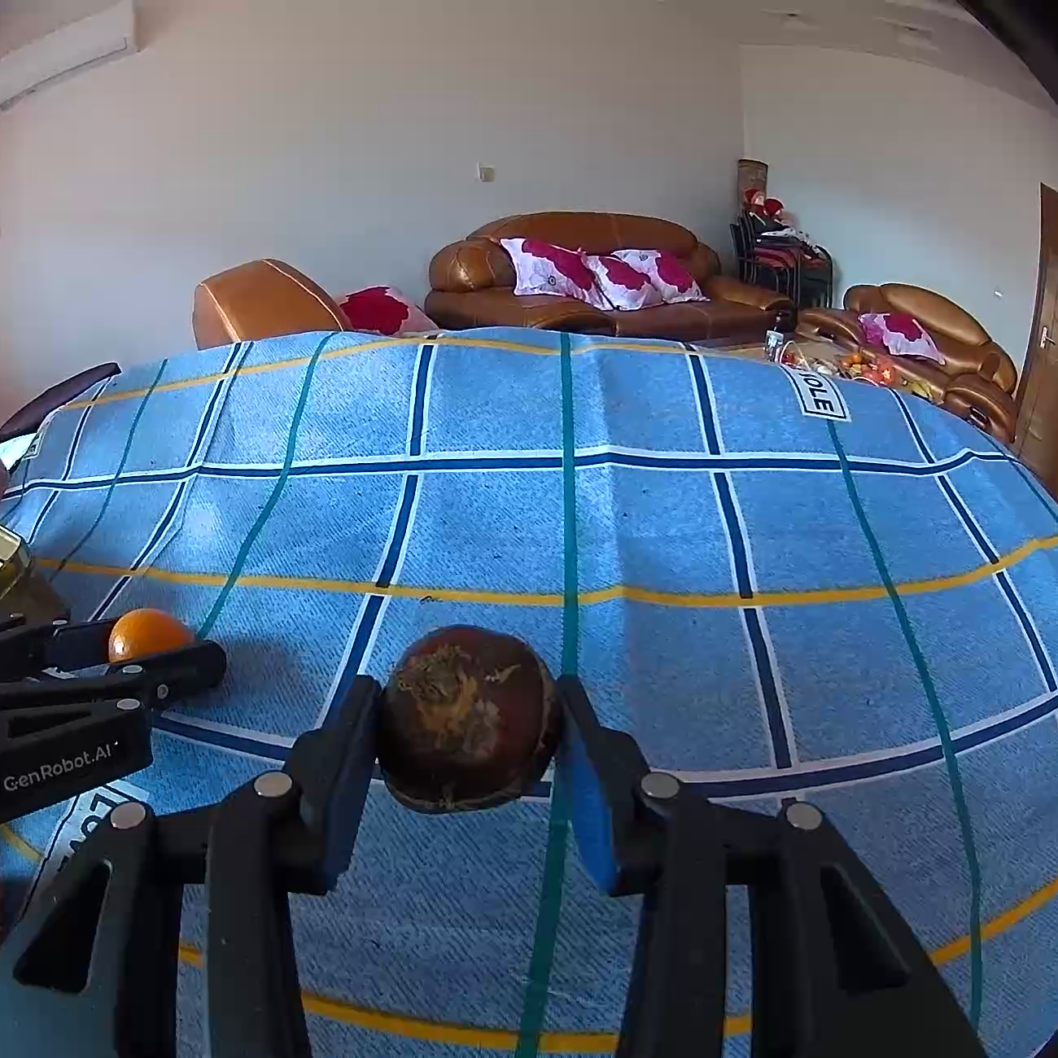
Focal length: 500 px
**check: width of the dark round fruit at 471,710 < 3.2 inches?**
Yes.

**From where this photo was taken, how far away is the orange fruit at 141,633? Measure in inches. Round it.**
6 inches.

